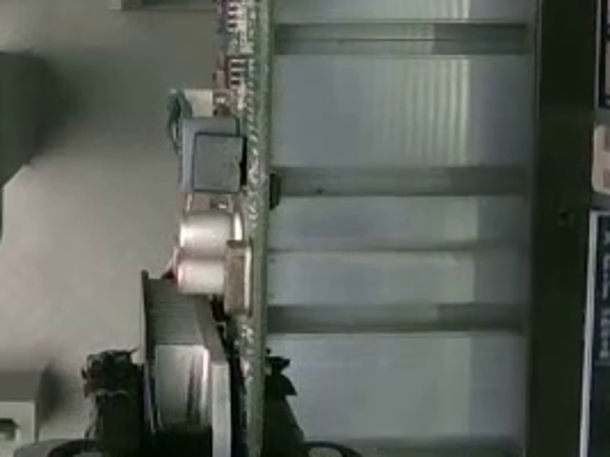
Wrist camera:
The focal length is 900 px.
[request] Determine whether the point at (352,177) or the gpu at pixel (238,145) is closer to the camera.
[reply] The gpu at pixel (238,145), it seems.
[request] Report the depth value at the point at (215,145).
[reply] Estimated at 13 cm.
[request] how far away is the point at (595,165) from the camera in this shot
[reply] Looks like 25 cm.
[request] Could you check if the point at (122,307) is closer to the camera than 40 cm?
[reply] yes
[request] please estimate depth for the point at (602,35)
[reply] Estimated at 24 cm.
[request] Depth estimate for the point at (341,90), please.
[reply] Its depth is about 25 cm.
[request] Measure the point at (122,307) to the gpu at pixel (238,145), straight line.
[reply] My estimate is 13 cm.
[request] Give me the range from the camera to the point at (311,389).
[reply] Close to 27 cm.
